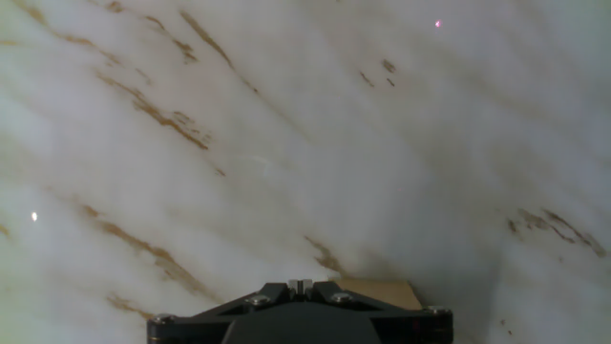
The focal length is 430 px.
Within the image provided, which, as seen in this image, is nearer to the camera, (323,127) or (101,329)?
(323,127)

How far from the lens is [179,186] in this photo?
0.990 feet

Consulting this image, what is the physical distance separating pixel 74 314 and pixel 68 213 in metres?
0.08

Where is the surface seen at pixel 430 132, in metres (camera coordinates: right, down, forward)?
(0.083, -0.024, 0.294)

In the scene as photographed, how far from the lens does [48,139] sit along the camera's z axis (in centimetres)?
29.7

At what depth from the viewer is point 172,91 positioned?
0.957 feet

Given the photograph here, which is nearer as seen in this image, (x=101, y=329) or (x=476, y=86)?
(x=476, y=86)

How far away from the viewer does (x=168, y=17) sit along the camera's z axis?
11.18 inches

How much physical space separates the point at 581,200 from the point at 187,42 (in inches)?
11.40

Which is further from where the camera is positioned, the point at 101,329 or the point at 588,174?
the point at 101,329

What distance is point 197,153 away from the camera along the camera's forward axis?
0.978ft

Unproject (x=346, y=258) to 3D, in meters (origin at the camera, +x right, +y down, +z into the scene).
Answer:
(0.027, 0.065, 0.309)

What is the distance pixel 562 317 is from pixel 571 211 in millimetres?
79

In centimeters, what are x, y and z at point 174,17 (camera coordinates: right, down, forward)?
(-8.8, -9.9, 28.4)

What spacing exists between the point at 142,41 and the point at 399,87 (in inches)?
6.82

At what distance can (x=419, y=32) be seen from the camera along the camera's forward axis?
284mm

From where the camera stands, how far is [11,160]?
0.983ft

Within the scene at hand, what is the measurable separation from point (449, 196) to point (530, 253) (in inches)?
2.84

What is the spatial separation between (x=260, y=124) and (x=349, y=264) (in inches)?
4.64

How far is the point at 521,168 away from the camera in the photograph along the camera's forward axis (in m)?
0.30

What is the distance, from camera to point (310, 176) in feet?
0.98
